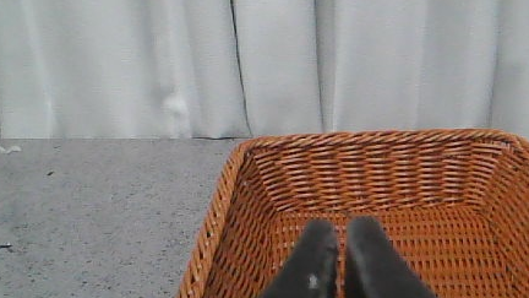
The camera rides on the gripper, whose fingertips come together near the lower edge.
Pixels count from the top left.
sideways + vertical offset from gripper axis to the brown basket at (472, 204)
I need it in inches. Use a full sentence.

Aligning the claw with the brown basket at (472, 204) in the gripper's own frame takes 4.6 inches to the right and 6.8 inches down.

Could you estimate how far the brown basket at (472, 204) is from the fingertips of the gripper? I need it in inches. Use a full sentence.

The distance separating the brown basket at (472, 204) from the fingertips is 16.0 inches.

